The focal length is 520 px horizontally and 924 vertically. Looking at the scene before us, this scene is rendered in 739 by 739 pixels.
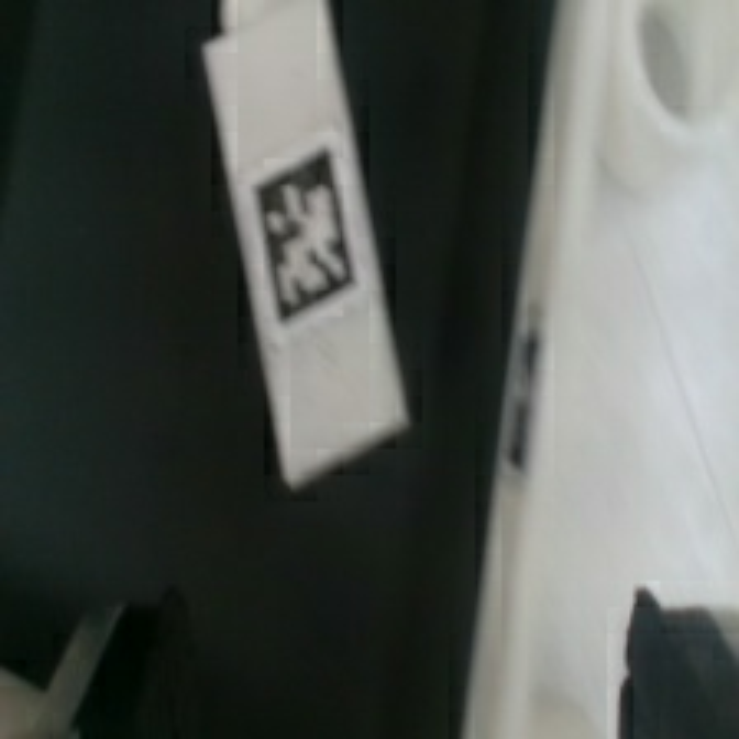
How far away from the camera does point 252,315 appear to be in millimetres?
153

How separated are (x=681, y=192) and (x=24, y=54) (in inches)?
7.74

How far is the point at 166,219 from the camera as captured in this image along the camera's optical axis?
0.15 metres

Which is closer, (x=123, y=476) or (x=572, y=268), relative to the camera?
(x=572, y=268)

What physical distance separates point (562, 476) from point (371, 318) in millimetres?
65

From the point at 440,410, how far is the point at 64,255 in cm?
11.4

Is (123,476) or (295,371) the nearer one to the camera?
(295,371)

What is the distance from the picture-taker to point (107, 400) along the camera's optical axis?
153 millimetres

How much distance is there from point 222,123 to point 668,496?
0.13 metres

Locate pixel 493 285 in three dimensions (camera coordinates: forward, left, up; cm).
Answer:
(15.3, -3.5, 1.3)

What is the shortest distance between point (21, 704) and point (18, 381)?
0.171 feet

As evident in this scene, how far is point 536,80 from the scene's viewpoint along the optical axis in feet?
0.51

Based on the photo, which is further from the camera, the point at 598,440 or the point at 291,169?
the point at 598,440

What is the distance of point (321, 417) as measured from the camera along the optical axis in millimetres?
122

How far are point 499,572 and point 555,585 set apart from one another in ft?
0.05

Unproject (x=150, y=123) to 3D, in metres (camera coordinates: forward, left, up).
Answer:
(0.156, 0.067, 0.040)

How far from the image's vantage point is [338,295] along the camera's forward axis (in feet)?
0.41

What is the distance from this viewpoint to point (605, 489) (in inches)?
5.86

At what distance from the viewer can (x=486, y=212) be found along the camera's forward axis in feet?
0.50

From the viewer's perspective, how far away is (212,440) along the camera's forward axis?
0.499 feet

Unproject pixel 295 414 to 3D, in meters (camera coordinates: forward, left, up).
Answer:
(0.122, 0.019, -0.007)
